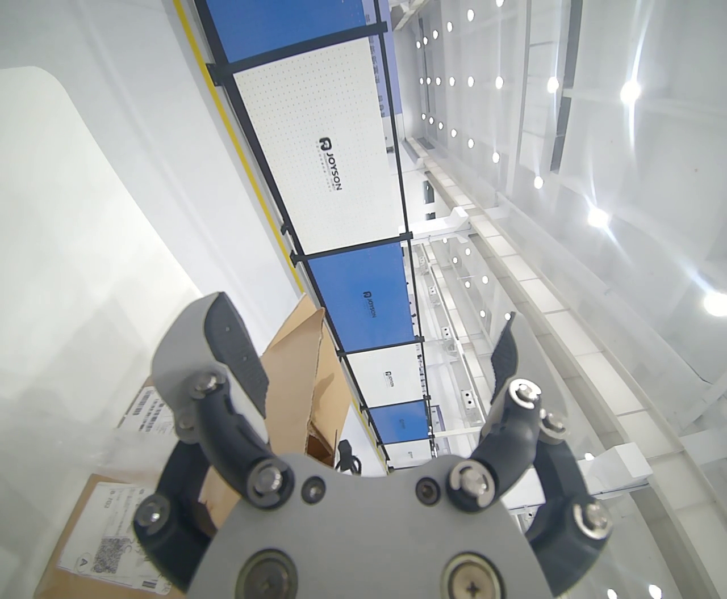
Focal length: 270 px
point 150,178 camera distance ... 1.13 m
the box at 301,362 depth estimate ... 0.24 m
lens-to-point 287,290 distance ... 2.38 m
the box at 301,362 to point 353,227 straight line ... 2.31 m
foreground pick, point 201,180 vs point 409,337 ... Point 201,180
